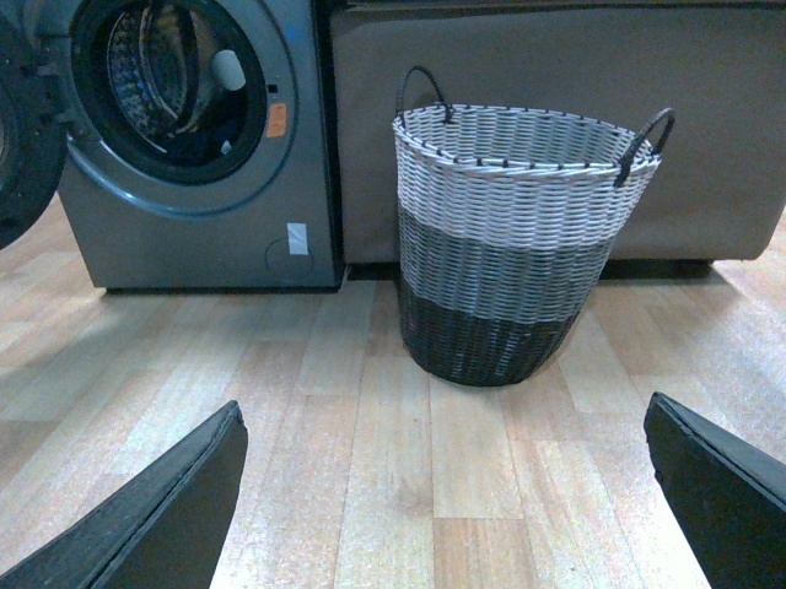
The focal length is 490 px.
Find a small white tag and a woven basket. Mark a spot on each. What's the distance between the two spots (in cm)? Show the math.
Small white tag: pixel (299, 232), depth ≈ 107.2 cm
Woven basket: pixel (517, 196), depth ≈ 69.8 cm
Gap across the image ≈ 38.4 cm
Depth gap = 107.2 - 69.8 = 37.4 cm
Distance = √(gap across the image² + depth gap²) = √(38.4² + 37.4²) = 53.6 cm
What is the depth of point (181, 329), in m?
1.057
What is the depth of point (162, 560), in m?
0.074
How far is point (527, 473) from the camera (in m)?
0.731
